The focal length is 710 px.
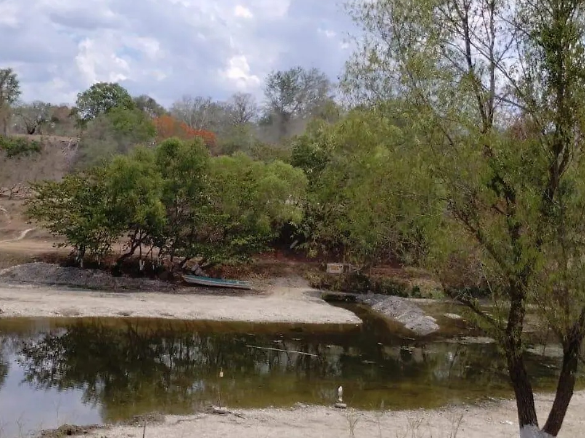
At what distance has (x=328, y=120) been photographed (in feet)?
134

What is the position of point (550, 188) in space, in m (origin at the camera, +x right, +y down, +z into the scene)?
(2.77, -0.33, 8.30)

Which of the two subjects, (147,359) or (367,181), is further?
(147,359)

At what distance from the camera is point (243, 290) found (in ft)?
105

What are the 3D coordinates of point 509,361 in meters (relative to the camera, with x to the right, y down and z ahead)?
(2.55, 1.71, 9.03)

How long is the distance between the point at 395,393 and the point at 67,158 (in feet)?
126

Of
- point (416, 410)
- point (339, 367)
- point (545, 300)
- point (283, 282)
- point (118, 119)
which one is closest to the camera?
point (545, 300)

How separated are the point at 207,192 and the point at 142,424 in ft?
61.6

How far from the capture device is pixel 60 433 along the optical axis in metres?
12.1

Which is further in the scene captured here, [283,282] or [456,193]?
[283,282]

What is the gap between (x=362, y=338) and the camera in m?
24.6

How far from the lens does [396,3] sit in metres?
9.34

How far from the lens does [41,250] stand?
3370cm

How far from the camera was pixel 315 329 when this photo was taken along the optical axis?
83.2 ft

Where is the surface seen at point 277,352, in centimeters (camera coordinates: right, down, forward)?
(-49, 396, 2122)

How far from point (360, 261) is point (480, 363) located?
13492 millimetres

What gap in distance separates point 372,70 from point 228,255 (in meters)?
23.5

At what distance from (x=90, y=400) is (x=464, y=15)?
10.6 metres

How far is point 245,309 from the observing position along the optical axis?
1083 inches

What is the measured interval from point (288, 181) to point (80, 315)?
13258mm

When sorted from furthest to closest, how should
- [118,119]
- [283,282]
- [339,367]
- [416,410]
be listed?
[118,119], [283,282], [339,367], [416,410]

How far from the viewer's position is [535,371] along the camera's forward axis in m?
20.7

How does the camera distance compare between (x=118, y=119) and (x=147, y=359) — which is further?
(x=118, y=119)
